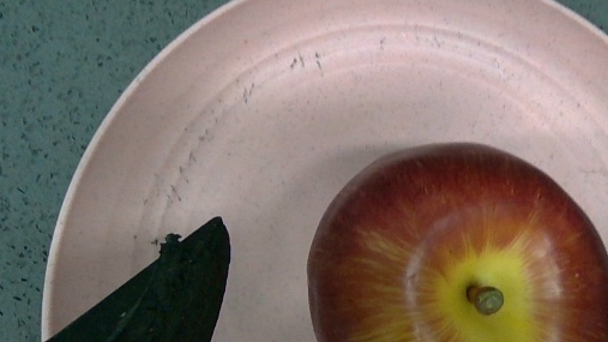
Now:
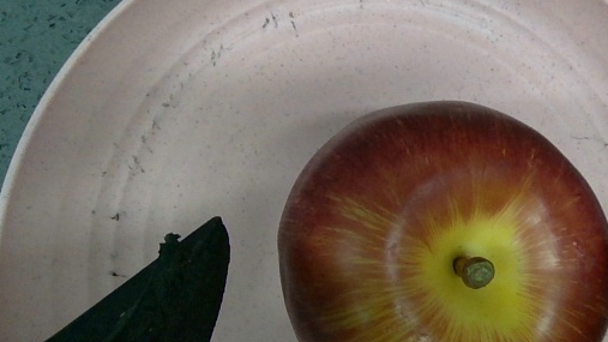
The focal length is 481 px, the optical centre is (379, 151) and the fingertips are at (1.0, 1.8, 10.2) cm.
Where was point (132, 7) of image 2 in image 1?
[174, 53]
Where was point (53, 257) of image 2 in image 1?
[99, 278]
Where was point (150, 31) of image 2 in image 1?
[189, 72]
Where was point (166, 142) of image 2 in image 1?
[201, 172]
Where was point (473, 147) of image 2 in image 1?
[484, 187]
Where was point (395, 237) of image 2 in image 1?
[414, 267]
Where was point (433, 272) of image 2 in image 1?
[448, 300]
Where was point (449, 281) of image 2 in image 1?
[462, 307]
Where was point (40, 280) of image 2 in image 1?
[88, 299]
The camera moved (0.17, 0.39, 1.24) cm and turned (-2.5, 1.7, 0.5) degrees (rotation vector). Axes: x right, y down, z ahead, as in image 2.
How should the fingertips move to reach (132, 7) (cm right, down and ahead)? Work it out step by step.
In image 1: (174, 53)
Lens distortion: small
Corrected for the turn = (174, 53) rotated by (2.5, -1.7, -0.5) degrees = (154, 31)
Parallax in y = 31 - 7 = 24 px
Pixels from centre = 31 - 151 = -120 px
Depth = (focal length × move down - pixels from centre × move ahead) / parallax = (481 × 0.39 - (-120) × 1.24) / 24 = (187.59 - (-148.8)) / 24 = 336.39 / 24 = 14.0 cm
Right of the camera = (x - centre x) × depth / focal length = (132 - 379) × 14.0 / 481 = -7.2 cm
Down from the camera = (y - centre y) × depth / focal length = (7 - 151) × 14.0 / 481 = -4.2 cm
From the fingertips = (right, down, depth) - fingertips = (-7.2, -4.2, 14.0) - (1.0, 1.8, 10.2) = (-8.2, -6.0, 3.8) cm
Would closing now pinch that exact spot? no
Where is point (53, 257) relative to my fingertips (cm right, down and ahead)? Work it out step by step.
In image 1: (99, 278)
Lens distortion: small
Corrected for the turn = (99, 278) rotated by (2.5, -1.7, -0.5) degrees = (84, 260)
Parallax in x = 84 - 53 = 31 px
Pixels from centre = 84 - 379 = -295 px
Depth = (focal length × move right - pixels from centre × move ahead) / parallax = (481 × 0.17 - (-295) × 1.24) / 31 = (81.77 - (-365.8)) / 31 = 447.57 / 31 = 14.4 cm
Right of the camera ≈ -9.9 cm
Down from the camera ≈ 3.2 cm
From the fingertips = (right, down, depth) - fingertips = (-9.9, 3.2, 14.4) - (1.0, 1.8, 10.2) = (-10.9, 1.4, 4.2) cm
Would closing now pinch that exact spot? no
